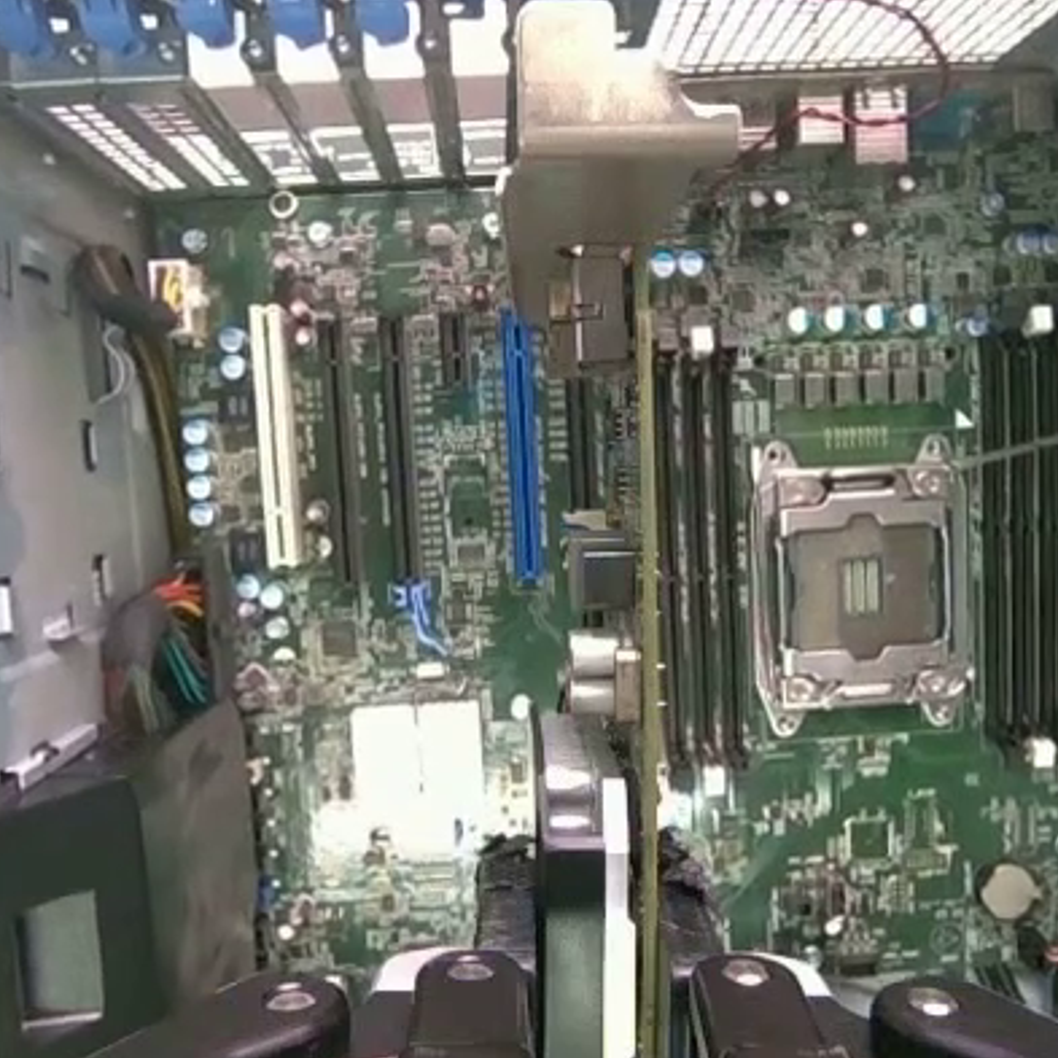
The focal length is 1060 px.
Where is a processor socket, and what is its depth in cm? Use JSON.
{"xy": [857, 580], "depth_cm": 37.0}
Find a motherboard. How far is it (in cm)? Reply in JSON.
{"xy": [881, 405], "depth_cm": 36.6}
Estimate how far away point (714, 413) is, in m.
0.362
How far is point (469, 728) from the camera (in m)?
0.369
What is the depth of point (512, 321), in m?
0.352
